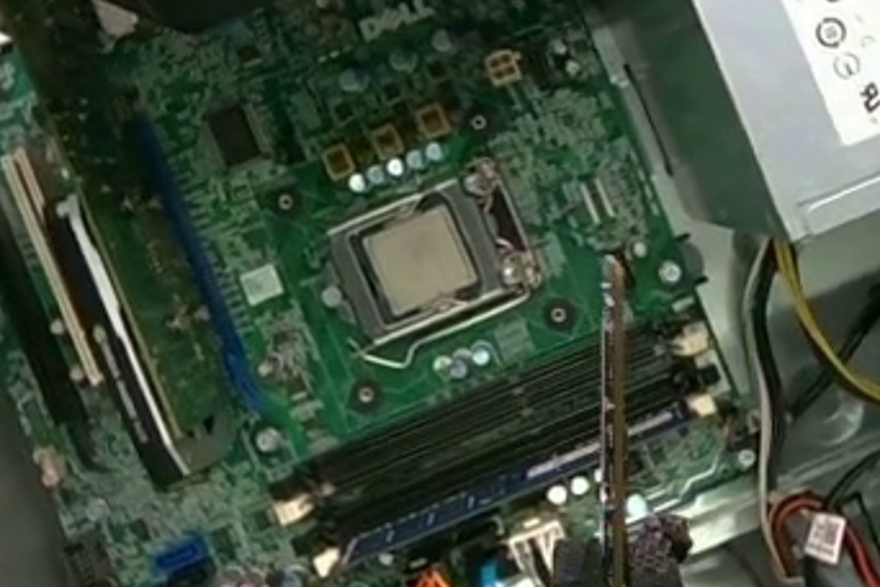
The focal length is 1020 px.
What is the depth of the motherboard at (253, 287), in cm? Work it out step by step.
Real size: about 24.3 cm
Edges: (2, 380), (635, 147)
Size in pixels = sqrt((635 - 2)^2 + (380 - 147)^2) = 675 px
Depth = focal length * real size / size in pixels = 1020 * 24.3 / 675 = 36.7 cm
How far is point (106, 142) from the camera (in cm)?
32.6
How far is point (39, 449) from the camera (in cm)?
36.3
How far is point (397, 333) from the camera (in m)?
0.364
